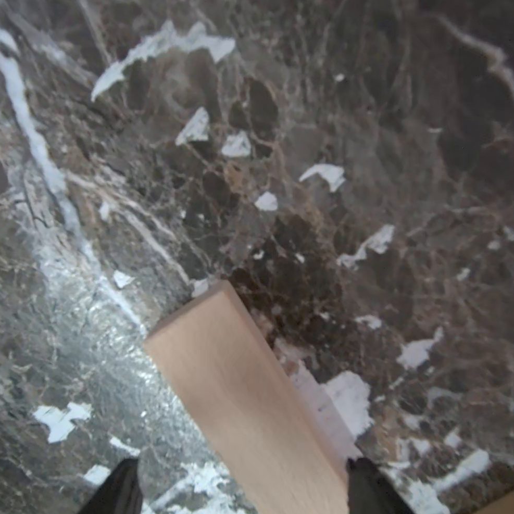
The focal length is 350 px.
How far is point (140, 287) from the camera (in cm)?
11.2
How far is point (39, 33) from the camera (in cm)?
9.7
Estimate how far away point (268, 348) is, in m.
0.108
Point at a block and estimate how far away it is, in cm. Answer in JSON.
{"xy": [206, 347], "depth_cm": 10.1}
